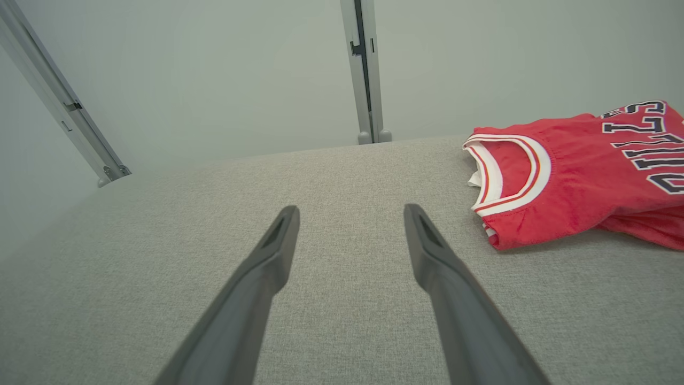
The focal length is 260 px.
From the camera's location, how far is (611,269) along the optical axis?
216mm

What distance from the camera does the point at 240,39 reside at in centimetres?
74.3

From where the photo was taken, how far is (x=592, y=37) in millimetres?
623

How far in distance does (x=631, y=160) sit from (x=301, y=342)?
346 millimetres

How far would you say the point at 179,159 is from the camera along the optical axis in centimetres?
101.0

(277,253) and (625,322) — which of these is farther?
(625,322)

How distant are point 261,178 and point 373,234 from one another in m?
0.24

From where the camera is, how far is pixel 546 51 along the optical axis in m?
0.66

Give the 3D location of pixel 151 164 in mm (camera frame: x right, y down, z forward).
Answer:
(-757, -106, 1041)

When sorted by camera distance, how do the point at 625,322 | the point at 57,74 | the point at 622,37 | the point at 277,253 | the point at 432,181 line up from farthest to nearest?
the point at 57,74 → the point at 622,37 → the point at 432,181 → the point at 625,322 → the point at 277,253

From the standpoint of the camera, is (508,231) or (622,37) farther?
(622,37)

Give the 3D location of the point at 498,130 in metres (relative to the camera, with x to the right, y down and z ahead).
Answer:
(0.218, -0.083, 0.356)

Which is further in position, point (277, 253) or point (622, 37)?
point (622, 37)

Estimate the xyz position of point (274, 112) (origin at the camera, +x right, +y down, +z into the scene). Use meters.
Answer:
(-0.214, -0.259, 0.863)

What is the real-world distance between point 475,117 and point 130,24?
1061 millimetres

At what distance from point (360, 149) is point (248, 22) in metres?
0.54

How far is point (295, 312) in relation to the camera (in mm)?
241

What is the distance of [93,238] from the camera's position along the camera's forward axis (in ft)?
1.33

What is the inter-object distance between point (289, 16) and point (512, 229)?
745mm

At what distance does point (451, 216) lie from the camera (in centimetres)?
29.4

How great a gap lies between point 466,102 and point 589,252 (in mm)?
641

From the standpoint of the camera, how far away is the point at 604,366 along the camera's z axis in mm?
170

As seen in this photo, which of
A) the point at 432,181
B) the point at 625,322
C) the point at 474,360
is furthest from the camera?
the point at 432,181
